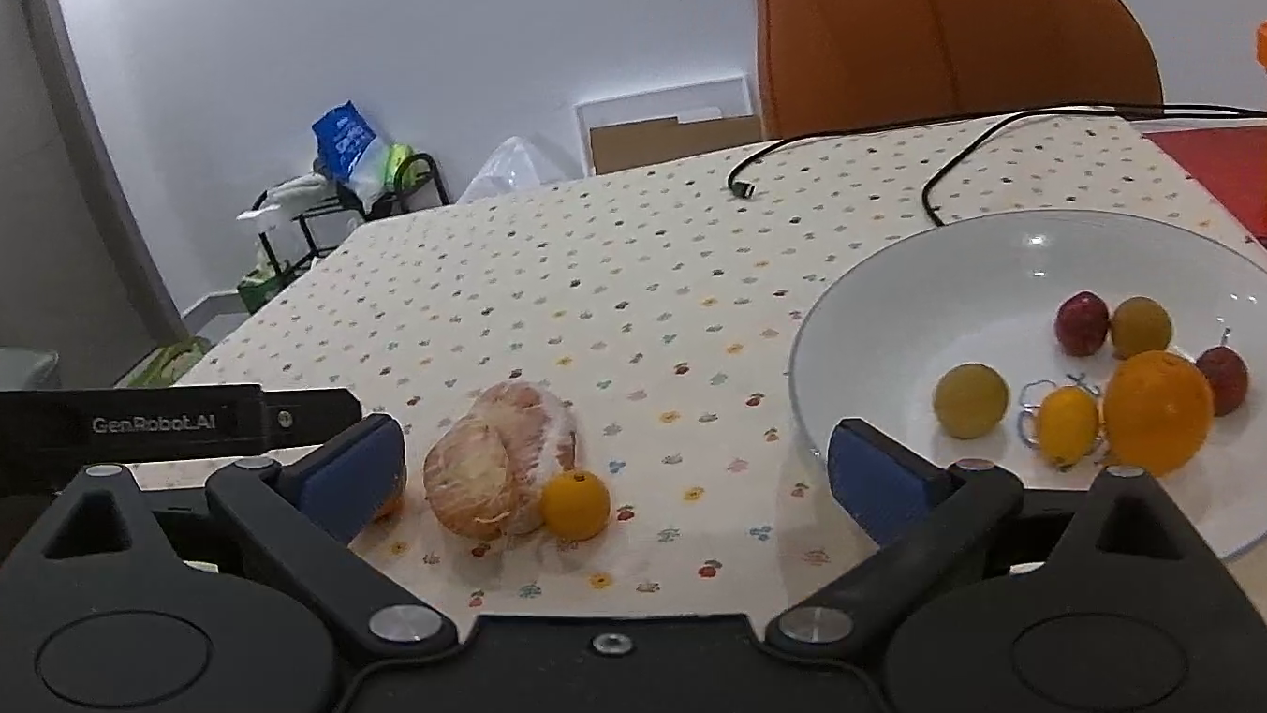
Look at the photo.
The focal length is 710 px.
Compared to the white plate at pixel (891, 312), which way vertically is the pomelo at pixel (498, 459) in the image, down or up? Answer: down
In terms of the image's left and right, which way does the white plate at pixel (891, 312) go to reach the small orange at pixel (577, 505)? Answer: left
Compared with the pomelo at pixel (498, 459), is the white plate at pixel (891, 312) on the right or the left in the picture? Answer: right
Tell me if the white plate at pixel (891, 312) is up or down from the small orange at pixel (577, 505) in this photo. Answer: up
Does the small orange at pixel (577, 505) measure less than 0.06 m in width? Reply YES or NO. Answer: YES
